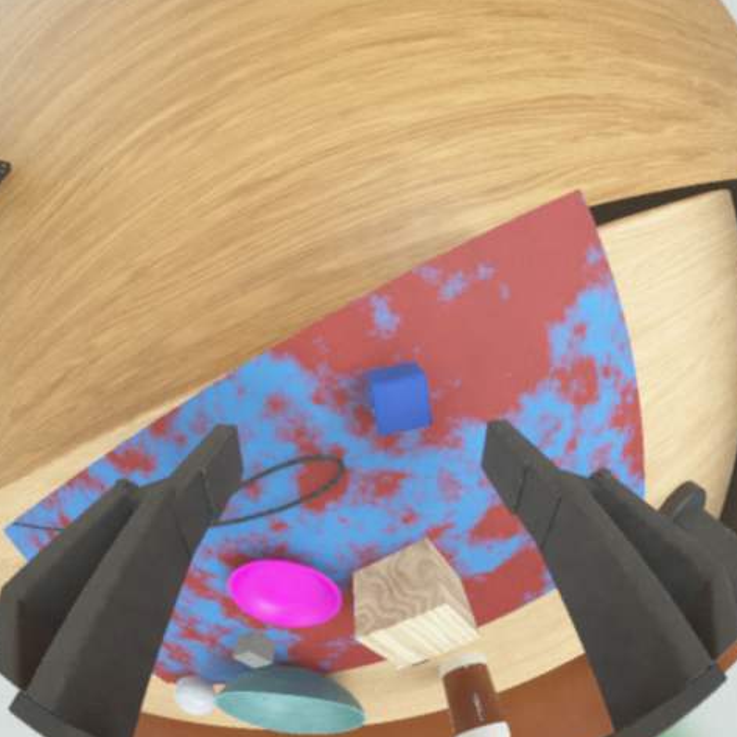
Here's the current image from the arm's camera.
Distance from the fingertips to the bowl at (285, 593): 17 centimeters.
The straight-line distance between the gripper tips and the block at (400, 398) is 3 centimeters.
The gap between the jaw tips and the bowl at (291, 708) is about 41 centimeters.
